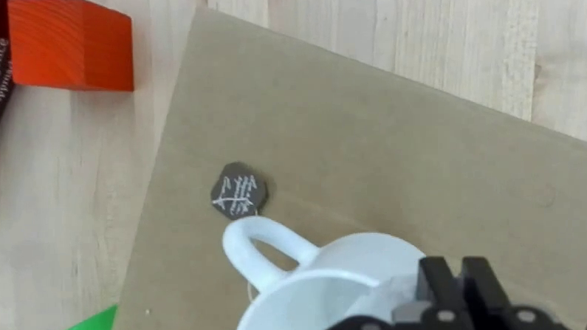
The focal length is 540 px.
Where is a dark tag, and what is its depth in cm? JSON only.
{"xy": [238, 194], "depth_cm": 28.3}
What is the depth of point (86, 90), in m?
0.383
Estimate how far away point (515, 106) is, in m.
0.333
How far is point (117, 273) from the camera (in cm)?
40.7
